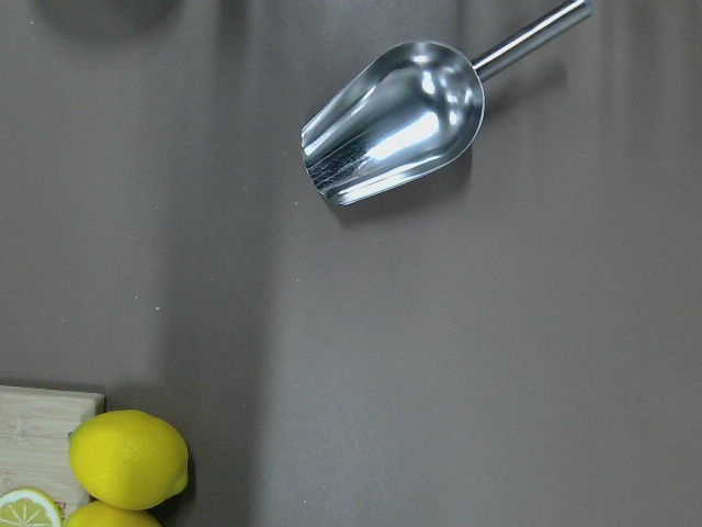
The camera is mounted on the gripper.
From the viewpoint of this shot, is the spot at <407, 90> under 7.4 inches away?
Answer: Nope.
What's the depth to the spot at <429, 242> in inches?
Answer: 16.5 inches.
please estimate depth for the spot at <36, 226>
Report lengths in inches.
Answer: 16.6 inches.
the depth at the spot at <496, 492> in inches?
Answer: 16.3 inches.
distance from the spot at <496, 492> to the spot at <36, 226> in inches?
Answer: 17.3 inches.
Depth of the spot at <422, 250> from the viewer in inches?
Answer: 16.5 inches.
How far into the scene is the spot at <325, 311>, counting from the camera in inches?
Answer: 16.5 inches.
